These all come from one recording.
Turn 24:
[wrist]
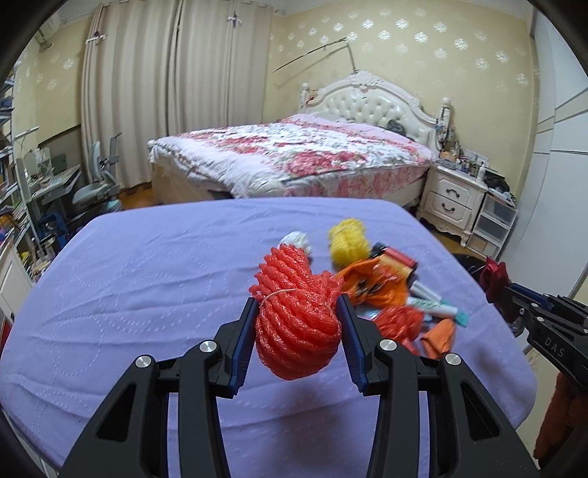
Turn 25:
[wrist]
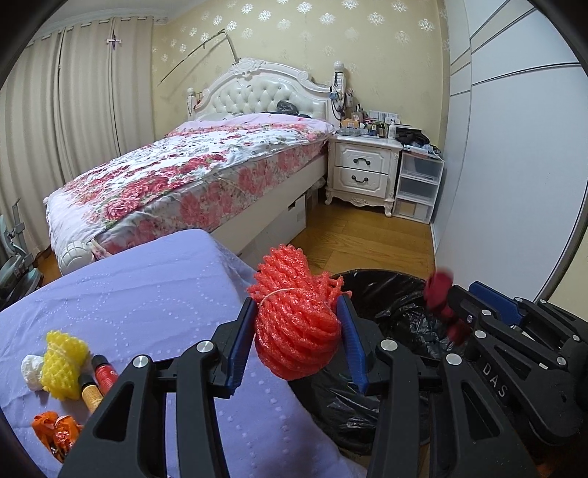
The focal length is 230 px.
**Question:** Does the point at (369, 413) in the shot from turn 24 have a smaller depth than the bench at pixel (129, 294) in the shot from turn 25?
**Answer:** Yes.

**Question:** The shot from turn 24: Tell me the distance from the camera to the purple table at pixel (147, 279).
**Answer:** ~0.254 m.

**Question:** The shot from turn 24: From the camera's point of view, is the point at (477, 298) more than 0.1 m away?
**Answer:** Yes.

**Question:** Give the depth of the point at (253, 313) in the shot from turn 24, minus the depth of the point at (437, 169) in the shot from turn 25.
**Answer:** -1.220 m.

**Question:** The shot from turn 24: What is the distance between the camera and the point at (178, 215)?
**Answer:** ~0.404 m.

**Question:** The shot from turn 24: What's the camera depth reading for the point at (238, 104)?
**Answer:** ~2.555 m.

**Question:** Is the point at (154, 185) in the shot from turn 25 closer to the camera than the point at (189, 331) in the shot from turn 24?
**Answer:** No.

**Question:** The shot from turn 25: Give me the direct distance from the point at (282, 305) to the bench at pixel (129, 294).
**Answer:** ~0.224 m.

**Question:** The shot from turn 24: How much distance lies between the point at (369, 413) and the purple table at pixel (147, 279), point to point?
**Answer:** ~0.300 m.

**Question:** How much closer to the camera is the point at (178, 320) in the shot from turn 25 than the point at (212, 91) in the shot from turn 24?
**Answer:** 2.003 m.

